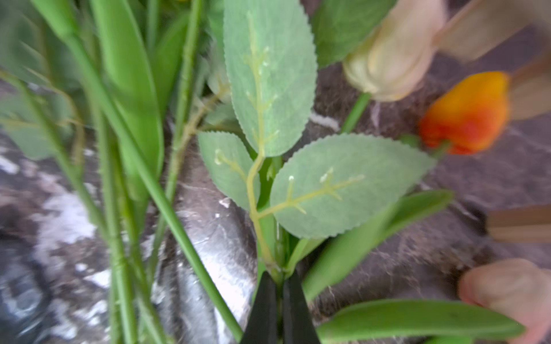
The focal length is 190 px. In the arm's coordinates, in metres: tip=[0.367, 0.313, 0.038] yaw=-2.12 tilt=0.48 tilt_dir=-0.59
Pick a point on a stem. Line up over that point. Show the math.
Stem: pixel (90, 74)
Where the gripper would land: (273, 258)
Gap right in the image: about -0.080 m
Gap up in the image: about 0.088 m
Image right, in the arm's axes = (cos(yaw), sin(yaw)) = (cos(-2.12), sin(-2.12)) = (-0.522, -0.853)
Image up, in the arm's axes = (-sin(yaw), cos(yaw)) = (0.853, -0.522)
Move = gap right * image right + gap up * image up = -0.080 * (-0.522, -0.853) + 0.088 * (0.853, -0.522) = (0.117, 0.022) m
New position = tip + move = (0.367, 0.313) + (0.117, 0.022) = (0.484, 0.335) m
Distance to move = sqrt(0.117^2 + 0.022^2) = 0.119 m
Lined up already (within 0.02 m)? 0.119 >= 0.02, so no
